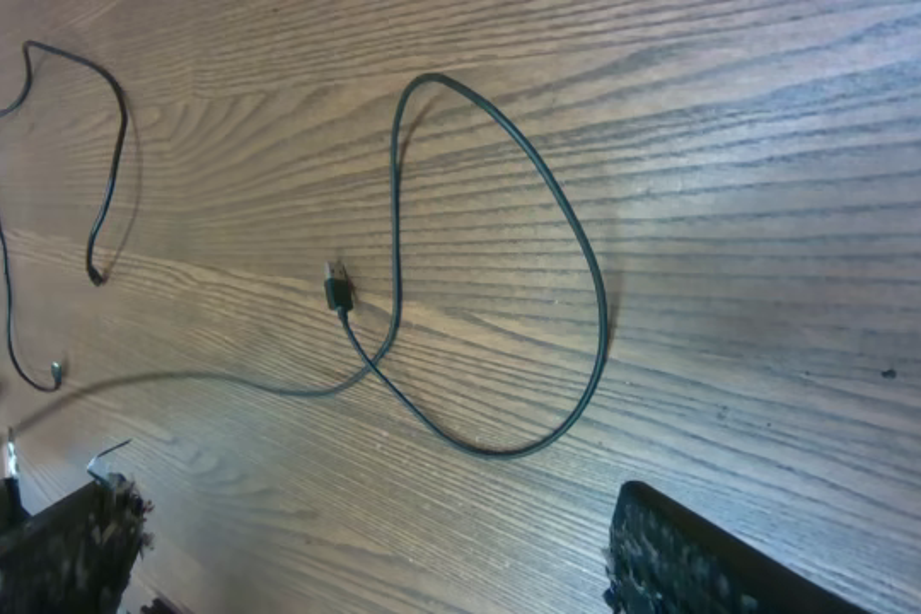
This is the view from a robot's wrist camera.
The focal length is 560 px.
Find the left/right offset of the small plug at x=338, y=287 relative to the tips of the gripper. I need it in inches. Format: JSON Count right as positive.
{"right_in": -1.1}
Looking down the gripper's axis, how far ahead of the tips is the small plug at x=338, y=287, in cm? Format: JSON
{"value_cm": 23.2}
